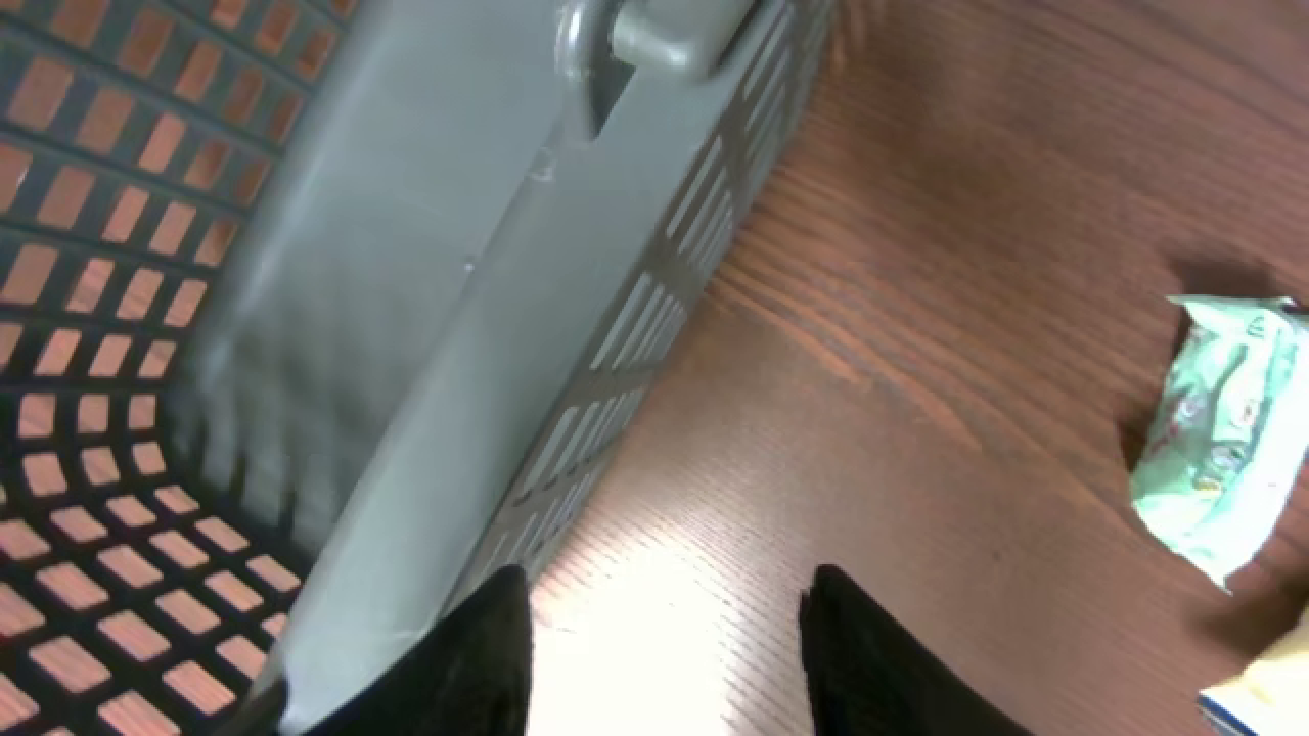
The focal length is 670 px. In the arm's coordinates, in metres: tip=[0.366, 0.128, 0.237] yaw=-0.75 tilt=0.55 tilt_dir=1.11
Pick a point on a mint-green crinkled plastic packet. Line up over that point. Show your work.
Mint-green crinkled plastic packet: pixel (1230, 432)
Where the gripper would land: (741, 468)
Offset right in the image ≈ 0.199 m
Offset up in the image ≈ 0.021 m
Image right, in the arm's axes = (cos(yaw), sin(yaw)) = (cos(-0.75), sin(-0.75)) = (0.732, -0.682)
Image up, in the arm's axes = (-sin(yaw), cos(yaw)) = (0.682, 0.732)
Move = offset right · image right + offset up · image up = 0.199 · (0.732, -0.682) + 0.021 · (0.682, 0.732) = (0.160, -0.120) m
New position = tip + move = (0.366, 0.128) + (0.160, -0.120) = (0.526, 0.008) m
Length of the move = √(0.160² + (-0.120)²) = 0.200 m
Lined up to begin with (within 0.02 m)? 0.200 ≥ 0.02, so no
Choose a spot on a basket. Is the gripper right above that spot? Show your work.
Basket: pixel (371, 213)
Where the gripper would land: (741, 468)
Offset right in the image ≈ -0.194 m
Offset up in the image ≈ 0.132 m
Image right, in the arm's axes = (cos(yaw), sin(yaw)) = (cos(-0.75), sin(-0.75)) = (0.732, -0.682)
Image up, in the arm's axes = (-sin(yaw), cos(yaw)) = (0.682, 0.732)
Move = offset right · image right + offset up · image up = -0.194 · (0.732, -0.682) + 0.132 · (0.682, 0.732) = (-0.052, 0.229) m
New position = tip + move = (0.366, 0.128) + (-0.052, 0.229) = (0.314, 0.357) m
Length of the move = √((-0.052)² + 0.229²) = 0.235 m
Lined up (within 0.02 m)? 0.235 ≥ 0.02, so no
